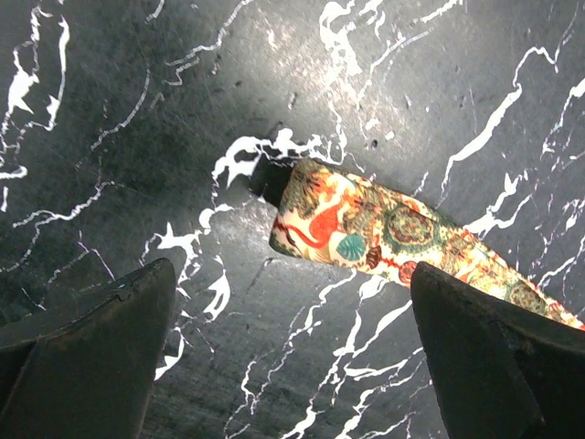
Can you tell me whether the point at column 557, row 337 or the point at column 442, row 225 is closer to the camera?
The point at column 557, row 337.

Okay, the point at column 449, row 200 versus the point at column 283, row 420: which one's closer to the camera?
The point at column 449, row 200.

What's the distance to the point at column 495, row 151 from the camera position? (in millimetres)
211 millimetres.

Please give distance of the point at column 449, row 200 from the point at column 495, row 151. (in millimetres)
36 millimetres.

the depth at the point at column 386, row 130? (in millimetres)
194 millimetres.

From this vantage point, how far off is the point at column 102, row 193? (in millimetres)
179 millimetres.

